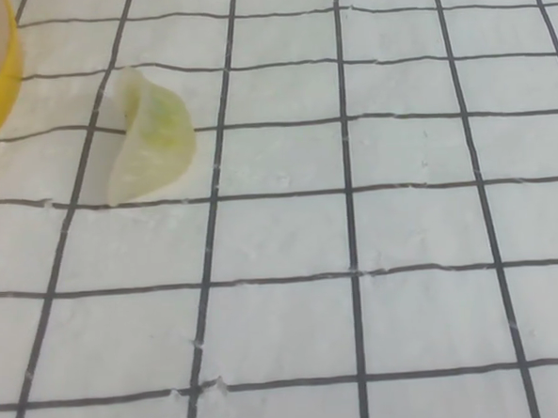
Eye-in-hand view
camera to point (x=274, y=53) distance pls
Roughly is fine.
I'd estimate 37 centimeters.
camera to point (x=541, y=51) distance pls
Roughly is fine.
I'd estimate 36 centimeters.
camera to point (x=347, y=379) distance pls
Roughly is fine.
I'd estimate 25 centimeters.
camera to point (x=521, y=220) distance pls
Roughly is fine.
I'd estimate 29 centimeters.
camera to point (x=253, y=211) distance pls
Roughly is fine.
I'd estimate 30 centimeters.
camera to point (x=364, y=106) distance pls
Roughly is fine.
I'd estimate 34 centimeters.
